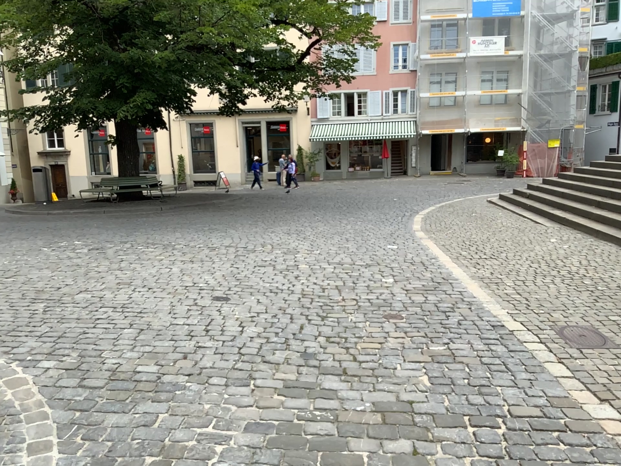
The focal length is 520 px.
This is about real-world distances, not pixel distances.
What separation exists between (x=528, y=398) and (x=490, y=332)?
1.18m

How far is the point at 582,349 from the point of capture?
3947 millimetres

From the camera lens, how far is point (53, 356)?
12.3ft

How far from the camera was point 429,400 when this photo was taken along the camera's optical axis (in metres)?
3.13

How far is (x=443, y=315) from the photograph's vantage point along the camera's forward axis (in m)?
4.77

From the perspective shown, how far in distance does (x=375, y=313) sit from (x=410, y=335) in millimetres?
611

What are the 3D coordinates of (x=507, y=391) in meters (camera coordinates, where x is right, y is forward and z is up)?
(1.27, 3.27, -0.99)

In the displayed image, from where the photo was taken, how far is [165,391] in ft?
10.5

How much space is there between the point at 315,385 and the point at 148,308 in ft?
7.26

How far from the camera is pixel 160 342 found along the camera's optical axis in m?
4.02

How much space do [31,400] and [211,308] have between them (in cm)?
199

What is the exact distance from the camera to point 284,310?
15.9ft

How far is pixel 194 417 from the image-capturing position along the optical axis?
9.47 ft

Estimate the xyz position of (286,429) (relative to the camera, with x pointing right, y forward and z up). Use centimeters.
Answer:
(-10, 278, -105)

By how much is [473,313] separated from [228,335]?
7.45 feet

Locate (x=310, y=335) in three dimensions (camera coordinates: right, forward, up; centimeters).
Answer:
(4, 425, -83)

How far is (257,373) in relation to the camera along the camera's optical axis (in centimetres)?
350
